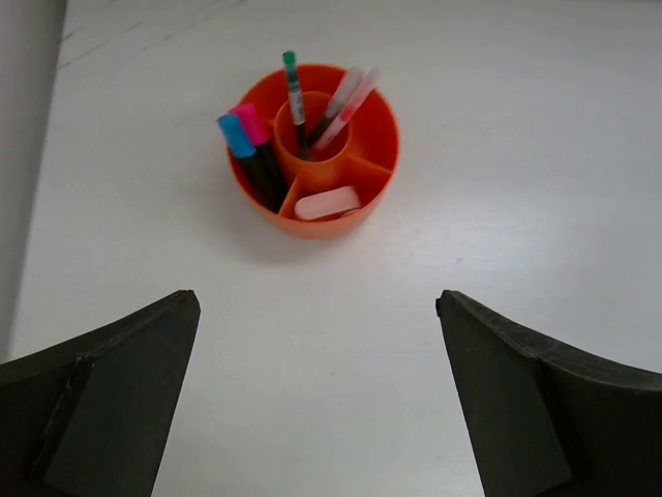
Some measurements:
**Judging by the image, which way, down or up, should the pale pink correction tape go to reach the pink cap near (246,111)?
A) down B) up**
B) up

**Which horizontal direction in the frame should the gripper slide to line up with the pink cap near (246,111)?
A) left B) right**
A) left

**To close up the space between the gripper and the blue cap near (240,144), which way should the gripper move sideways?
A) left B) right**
A) left

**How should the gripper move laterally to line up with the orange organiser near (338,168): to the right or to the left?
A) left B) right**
B) right

